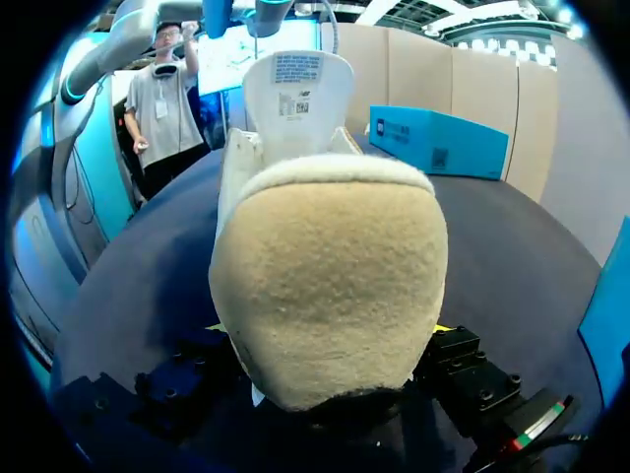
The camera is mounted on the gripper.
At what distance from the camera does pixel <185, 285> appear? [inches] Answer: Estimated at 6.4 inches.
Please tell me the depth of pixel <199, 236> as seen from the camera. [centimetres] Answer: Roughly 22.7 centimetres.
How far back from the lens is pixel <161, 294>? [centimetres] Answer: Somewhere near 15.1 centimetres.
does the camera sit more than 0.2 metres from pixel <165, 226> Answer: Yes.
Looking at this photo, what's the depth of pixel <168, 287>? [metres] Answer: The depth is 0.158 metres.
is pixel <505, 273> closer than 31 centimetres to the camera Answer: Yes.
